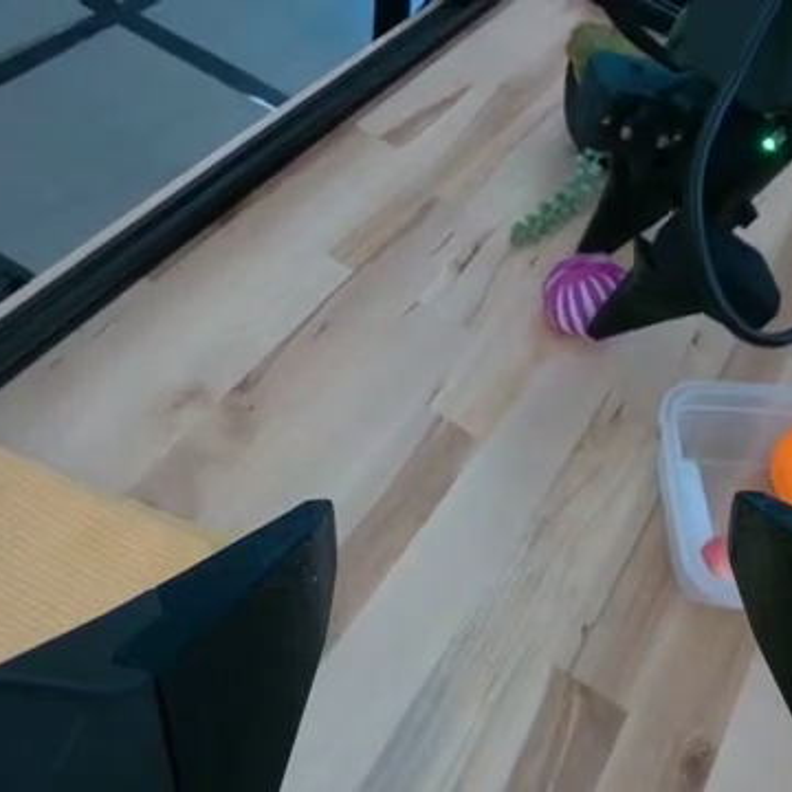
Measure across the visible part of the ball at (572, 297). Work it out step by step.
True size ≈ 5.2 cm
Endpoints: (554, 329), (598, 255)
Apparent size = √((598 - 554)² + (329 - 255)²) = 86 px
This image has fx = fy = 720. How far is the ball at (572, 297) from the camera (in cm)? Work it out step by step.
Depth = focal length · true size / apparent size = 720 · 5.2 / 86 = 43.5 cm
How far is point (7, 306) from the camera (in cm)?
39.0
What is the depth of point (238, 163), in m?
0.472
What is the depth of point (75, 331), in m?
0.402
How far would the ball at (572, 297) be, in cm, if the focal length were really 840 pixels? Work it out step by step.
Depth = focal length · true size / apparent size = 840 · 5.2 / 86 = 50.8 cm
